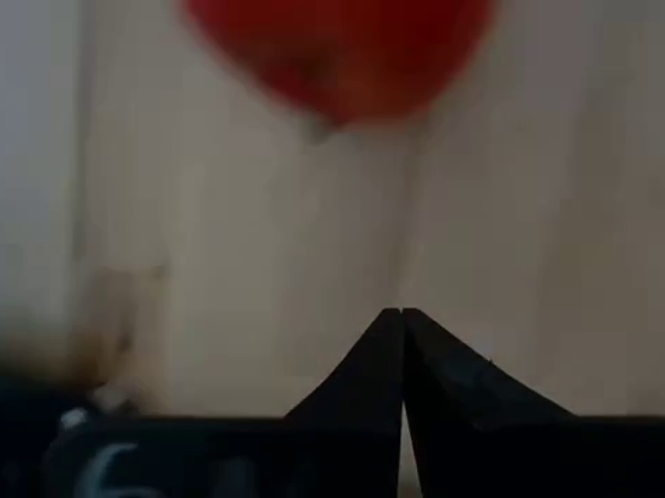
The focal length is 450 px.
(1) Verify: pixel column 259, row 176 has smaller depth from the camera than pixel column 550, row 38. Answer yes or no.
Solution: no
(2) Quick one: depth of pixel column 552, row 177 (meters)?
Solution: ~0.156 m
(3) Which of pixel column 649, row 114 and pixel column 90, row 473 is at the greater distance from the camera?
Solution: pixel column 649, row 114
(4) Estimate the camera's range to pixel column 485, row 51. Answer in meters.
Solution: ~0.154 m
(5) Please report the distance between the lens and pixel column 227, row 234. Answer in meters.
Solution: ~0.188 m
